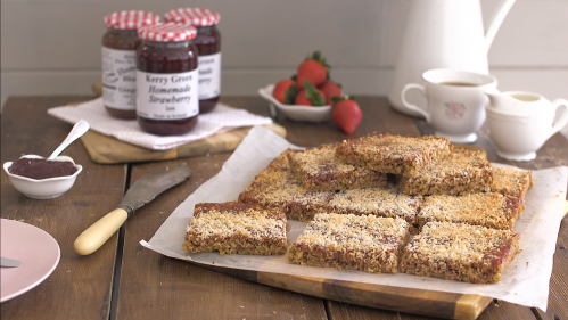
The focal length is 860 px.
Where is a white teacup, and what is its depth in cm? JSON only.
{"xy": [453, 101], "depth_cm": 105.3}
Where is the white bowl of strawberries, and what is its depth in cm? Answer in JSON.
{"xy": [304, 92], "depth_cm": 112.4}
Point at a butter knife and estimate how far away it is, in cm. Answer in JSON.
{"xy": [130, 205], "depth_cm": 86.8}
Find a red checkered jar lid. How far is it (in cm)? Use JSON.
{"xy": [167, 32], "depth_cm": 97.6}
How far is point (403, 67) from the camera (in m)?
1.14
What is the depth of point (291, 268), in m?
0.78
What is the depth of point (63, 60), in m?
1.27
